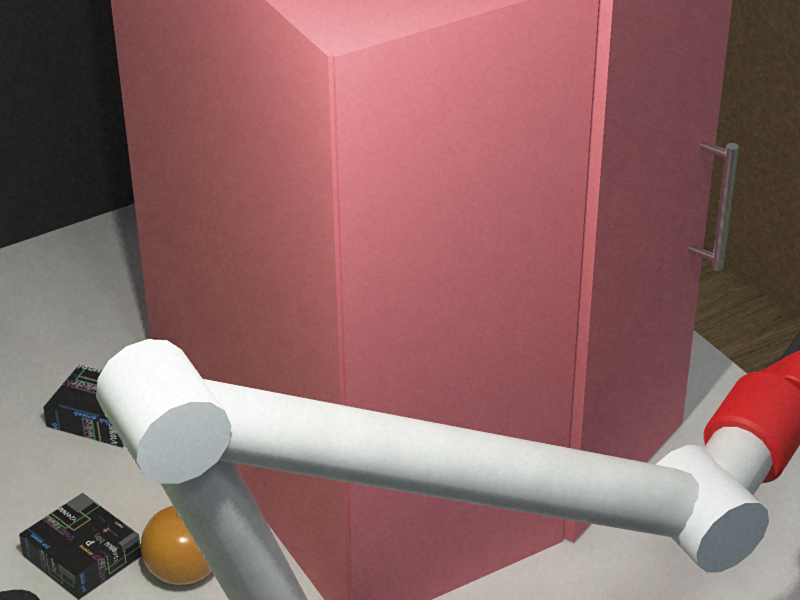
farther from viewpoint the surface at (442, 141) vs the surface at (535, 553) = surface at (535, 553)
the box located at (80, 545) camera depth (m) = 1.69
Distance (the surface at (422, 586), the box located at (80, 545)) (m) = 0.32
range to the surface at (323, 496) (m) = 1.58
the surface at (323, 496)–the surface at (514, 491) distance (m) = 0.30
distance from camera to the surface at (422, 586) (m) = 1.65
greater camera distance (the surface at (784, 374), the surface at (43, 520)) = surface at (43, 520)
